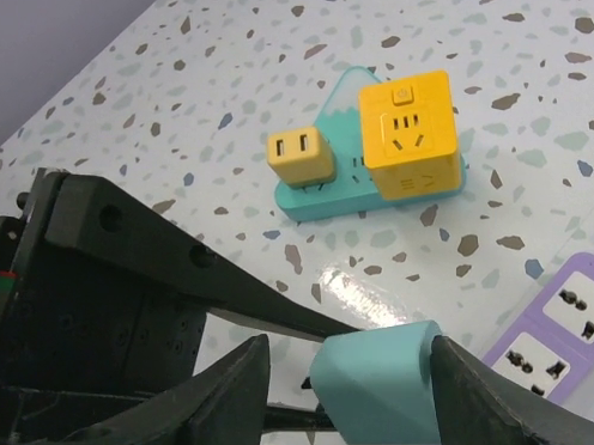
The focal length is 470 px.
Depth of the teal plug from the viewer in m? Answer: Its depth is about 0.152 m.
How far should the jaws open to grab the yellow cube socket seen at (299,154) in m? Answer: I'd put it at 0.046 m.
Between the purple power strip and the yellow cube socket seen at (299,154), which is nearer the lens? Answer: Pretty sure it's the purple power strip.
